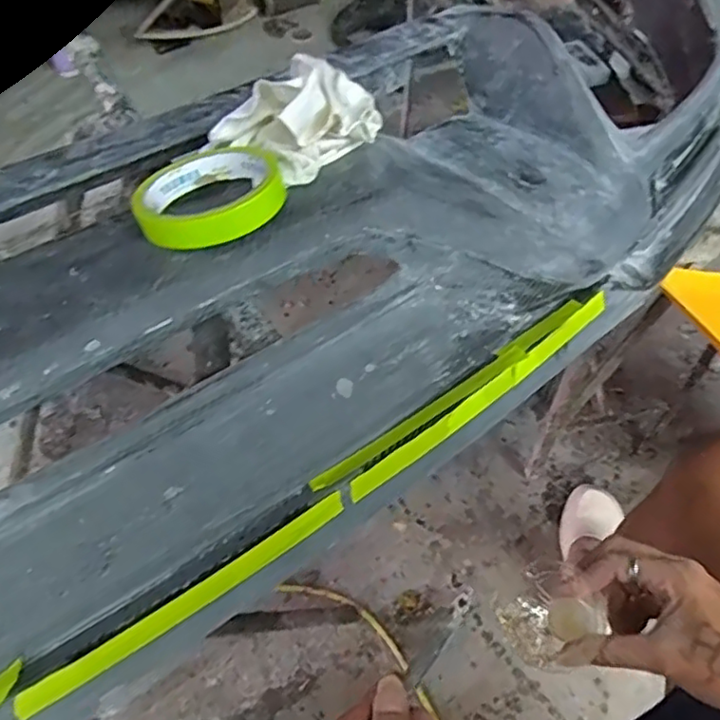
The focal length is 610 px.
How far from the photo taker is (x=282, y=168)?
1.323 feet

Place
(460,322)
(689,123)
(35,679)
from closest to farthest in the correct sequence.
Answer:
(35,679)
(460,322)
(689,123)

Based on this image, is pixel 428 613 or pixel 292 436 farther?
pixel 428 613

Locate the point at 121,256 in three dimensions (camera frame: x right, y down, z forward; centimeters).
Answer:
(-14.3, -6.2, 36.8)

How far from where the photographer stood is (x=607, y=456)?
3.884 ft

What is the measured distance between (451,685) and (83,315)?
0.89m

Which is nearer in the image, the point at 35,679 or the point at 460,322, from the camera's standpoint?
the point at 35,679

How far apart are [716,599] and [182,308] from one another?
1.241ft

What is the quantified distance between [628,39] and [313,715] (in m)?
1.19

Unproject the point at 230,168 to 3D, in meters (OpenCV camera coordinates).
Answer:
(-0.088, -0.130, 0.415)

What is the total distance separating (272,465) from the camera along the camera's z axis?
0.39 meters

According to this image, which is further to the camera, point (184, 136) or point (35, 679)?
point (184, 136)

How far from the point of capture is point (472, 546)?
109.4 cm

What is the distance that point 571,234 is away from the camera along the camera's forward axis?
0.47 m

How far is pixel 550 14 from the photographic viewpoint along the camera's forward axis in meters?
1.05

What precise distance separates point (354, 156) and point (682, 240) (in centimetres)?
38.5

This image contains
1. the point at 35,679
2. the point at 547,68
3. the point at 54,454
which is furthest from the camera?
the point at 54,454

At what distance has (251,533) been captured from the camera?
1.253 ft

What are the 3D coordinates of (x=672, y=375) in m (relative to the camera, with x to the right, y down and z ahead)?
(0.672, 0.034, 1.321)

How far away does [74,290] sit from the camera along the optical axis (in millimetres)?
347

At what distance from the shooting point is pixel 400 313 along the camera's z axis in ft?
1.39

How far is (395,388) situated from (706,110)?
1.616 feet

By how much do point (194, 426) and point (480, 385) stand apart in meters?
0.20
